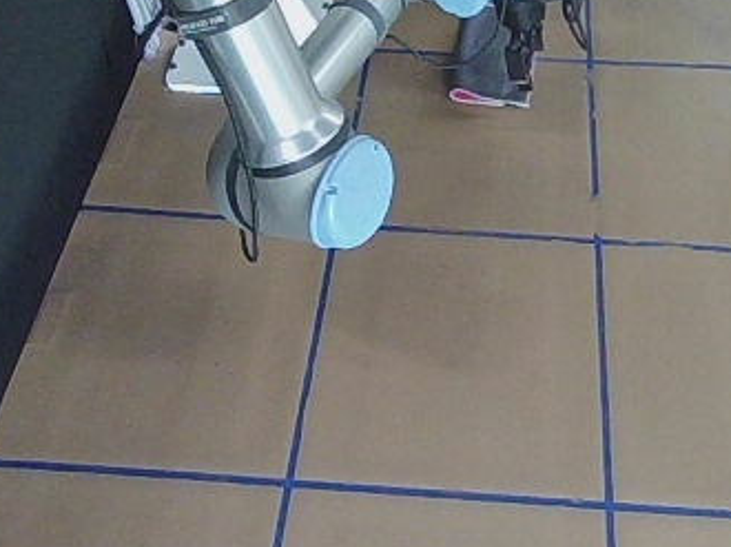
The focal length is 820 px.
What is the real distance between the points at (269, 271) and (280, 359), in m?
0.150
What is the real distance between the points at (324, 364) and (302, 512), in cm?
20.4
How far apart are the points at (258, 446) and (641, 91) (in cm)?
87.7
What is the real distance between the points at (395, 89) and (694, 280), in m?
0.605
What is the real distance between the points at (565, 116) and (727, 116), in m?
0.277
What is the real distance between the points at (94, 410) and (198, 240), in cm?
29.5
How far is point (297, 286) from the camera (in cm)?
119.4
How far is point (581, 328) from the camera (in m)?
1.157
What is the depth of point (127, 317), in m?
1.164
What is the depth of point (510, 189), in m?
1.304
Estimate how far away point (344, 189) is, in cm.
79.4
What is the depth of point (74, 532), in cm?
99.3
